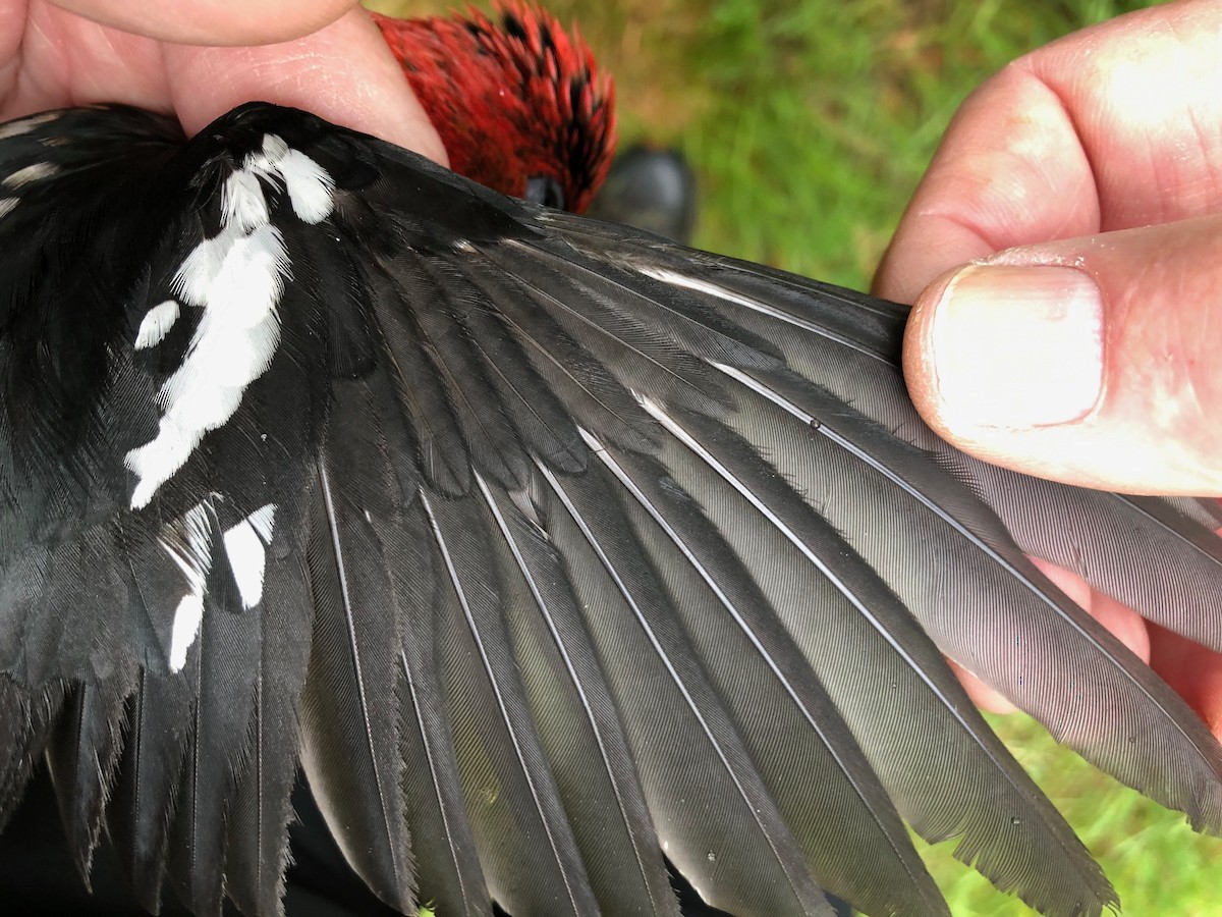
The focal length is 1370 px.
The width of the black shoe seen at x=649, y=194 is 8 cm.
